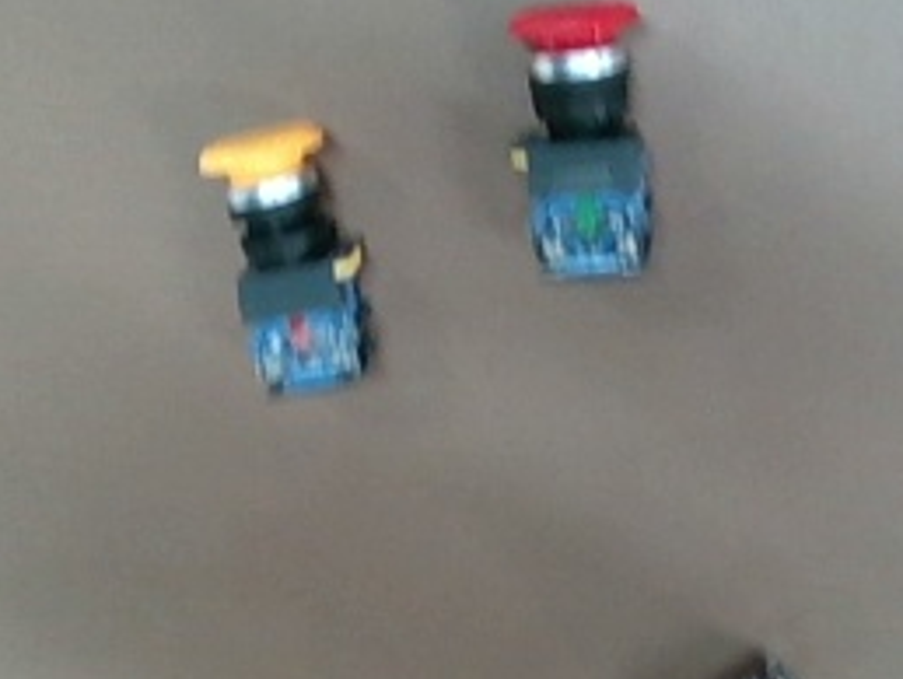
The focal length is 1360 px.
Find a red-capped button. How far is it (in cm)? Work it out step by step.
Pixel: (575, 26)
Edges: (513, 33), (638, 19)
Size in pixels = √((638 - 513)² + (33 - 19)²) = 126 px
Actual size ≈ 3.6 cm
Distance from the camera = focal length × actual size / size in pixels = 1360 × 3.6 / 126 = 38.9 cm
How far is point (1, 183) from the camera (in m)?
0.45
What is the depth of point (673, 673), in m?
0.47
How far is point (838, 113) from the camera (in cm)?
40.7
